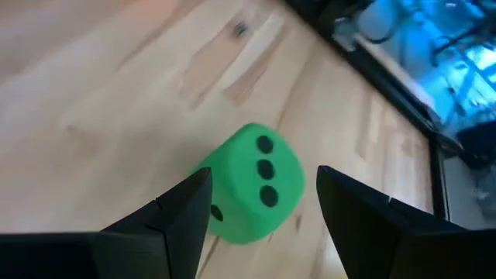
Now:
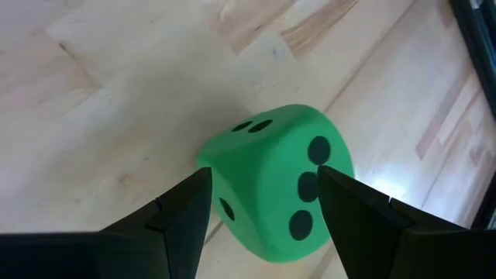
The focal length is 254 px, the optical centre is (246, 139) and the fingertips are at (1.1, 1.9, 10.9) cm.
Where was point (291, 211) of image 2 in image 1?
[258, 186]
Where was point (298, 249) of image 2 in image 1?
[274, 215]
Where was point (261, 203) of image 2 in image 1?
[235, 183]
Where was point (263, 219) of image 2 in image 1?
[240, 195]
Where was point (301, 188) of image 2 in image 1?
[261, 171]
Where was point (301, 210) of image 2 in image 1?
[266, 185]
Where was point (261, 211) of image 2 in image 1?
[236, 190]
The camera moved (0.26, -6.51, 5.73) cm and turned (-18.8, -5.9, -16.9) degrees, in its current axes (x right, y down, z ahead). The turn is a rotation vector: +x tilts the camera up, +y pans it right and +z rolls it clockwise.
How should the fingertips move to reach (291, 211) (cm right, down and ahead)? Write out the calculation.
In image 1: (258, 186)
Lens distortion: small
Corrected for the turn = (258, 186) rotated by (18.8, 5.9, 16.9) degrees = (282, 108)
Disparity in y = 108 - 211 = -103 px
Pixels from centre = 108 - 139 = -31 px
Depth = (focal length * move down - pixels from centre * move ahead) / disparity = (254 * (-6.51) - (-31) * 5.73) / (-103) = (-1653.54 - (-177.63)) / (-103) = -1475.91 / (-103) = 14.3 cm
Right of the camera = (x - centre x) * depth / focal length = (291 - 246) * 14.3 / 254 = 2.5 cm
Down from the camera = (y - centre y) * depth / focal length = (211 - 139) * 14.3 / 254 = 4.1 cm
From the fingertips = (right, down, depth) - fingertips = (2.5, 4.1, 14.3) - (1.1, 1.9, 10.9) = (1.4, 2.2, 3.4) cm
Between the fingers? no
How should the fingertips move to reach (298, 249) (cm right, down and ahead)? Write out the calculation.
In image 1: (274, 215)
Lens distortion: small
Corrected for the turn = (274, 215) rotated by (18.8, 5.9, 16.9) degrees = (288, 139)
Disparity in y = 139 - 249 = -110 px
Pixels from centre = 139 - 139 = 0 px
Depth = (focal length * move down - pixels from centre * move ahead) / disparity = (254 * (-6.51) - 0 * 5.73) / (-110) = (-1653.54 - 0) / (-110) = -1653.54 / (-110) = 15.0 cm
Right of the camera = (x - centre x) * depth / focal length = (298 - 246) * 15.0 / 254 = 3.1 cm
Down from the camera = (y - centre y) * depth / focal length = (249 - 139) * 15.0 / 254 = 6.5 cm
From the fingertips = (right, down, depth) - fingertips = (3.1, 6.5, 15.0) - (1.1, 1.9, 10.9) = (2.0, 4.6, 4.1) cm
Between the fingers? no
